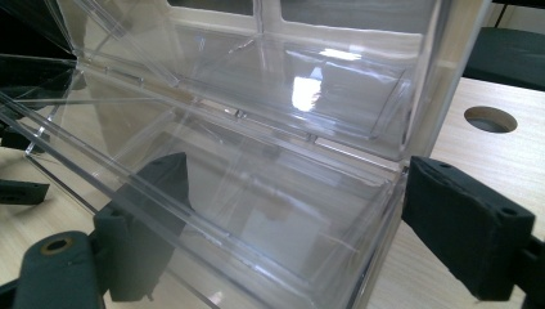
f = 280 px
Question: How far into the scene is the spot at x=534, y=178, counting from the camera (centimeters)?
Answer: 25.0 cm

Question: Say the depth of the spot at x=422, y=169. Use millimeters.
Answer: 91 mm

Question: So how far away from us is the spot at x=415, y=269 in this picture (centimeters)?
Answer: 20.5 cm

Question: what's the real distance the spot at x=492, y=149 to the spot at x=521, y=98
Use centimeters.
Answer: 11.5 cm

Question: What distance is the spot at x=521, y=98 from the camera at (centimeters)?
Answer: 33.5 cm

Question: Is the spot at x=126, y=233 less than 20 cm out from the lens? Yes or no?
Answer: yes

